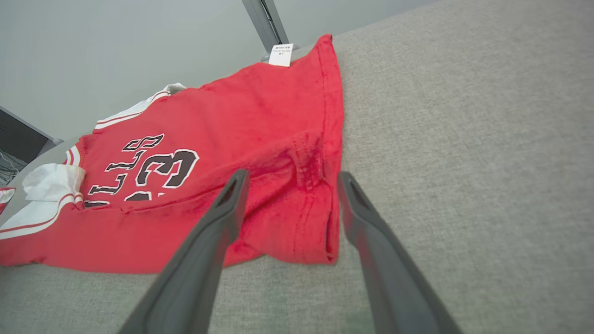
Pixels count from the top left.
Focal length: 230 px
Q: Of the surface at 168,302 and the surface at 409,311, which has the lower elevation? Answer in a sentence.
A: Of the surface at 168,302 and the surface at 409,311, the surface at 409,311 is lower.
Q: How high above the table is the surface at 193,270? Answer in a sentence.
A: Relative to the table, the height of the surface at 193,270 is 3.1 inches.
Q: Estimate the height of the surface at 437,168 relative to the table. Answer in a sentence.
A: Relative to the table, the height of the surface at 437,168 is 0.0 inches.
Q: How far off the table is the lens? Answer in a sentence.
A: The camera is 5.3 inches above the table.
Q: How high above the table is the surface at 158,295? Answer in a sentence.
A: Measured up from the table, the surface at 158,295 is at 3.3 inches.
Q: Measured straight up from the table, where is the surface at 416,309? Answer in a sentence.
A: Measured up from the table, the surface at 416,309 is at 2.5 inches.
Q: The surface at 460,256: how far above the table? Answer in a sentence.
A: The surface at 460,256 is 0.0 inches above the table.
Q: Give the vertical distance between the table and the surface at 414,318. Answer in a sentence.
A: Measured up from the table, the surface at 414,318 is at 2.5 inches.
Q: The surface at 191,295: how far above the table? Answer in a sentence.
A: The surface at 191,295 is 3.2 inches above the table.
